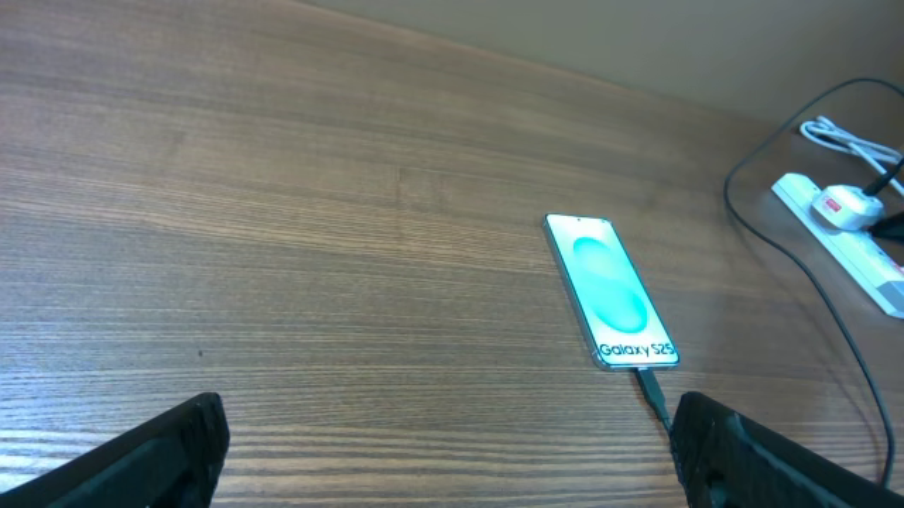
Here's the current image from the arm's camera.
[INFO] the phone at (629, 340) fingertip range: 27cm.
